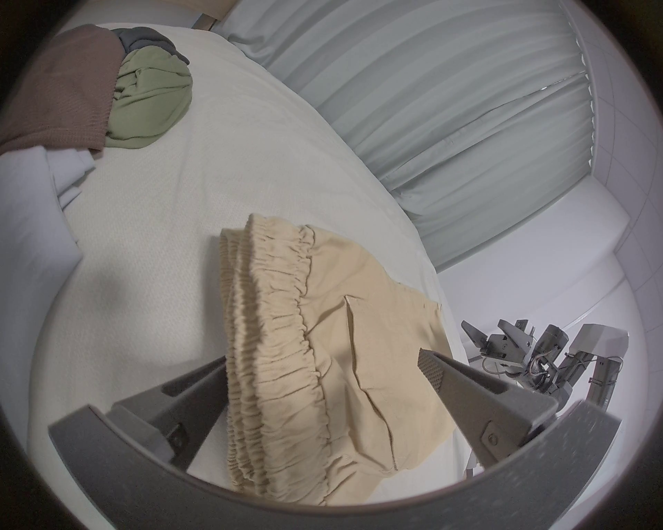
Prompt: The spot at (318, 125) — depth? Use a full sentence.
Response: The spot at (318, 125) lies at roughly 56.8 cm from the camera.

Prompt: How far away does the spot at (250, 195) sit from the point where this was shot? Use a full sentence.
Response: The spot at (250, 195) appears at a camera distance of 14.3 cm.

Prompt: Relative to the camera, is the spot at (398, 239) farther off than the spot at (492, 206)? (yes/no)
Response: no

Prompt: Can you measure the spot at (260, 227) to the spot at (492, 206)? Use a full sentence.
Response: The actual distance between the spot at (260, 227) and the spot at (492, 206) is close to 194.8 cm.

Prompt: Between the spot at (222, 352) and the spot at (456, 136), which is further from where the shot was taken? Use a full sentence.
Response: Comparing the spot at (456, 136) with the spot at (222, 352), the object at greater depth is the spot at (456, 136).

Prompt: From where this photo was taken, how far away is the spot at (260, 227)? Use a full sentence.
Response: The spot at (260, 227) sits 7.8 cm from the camera.

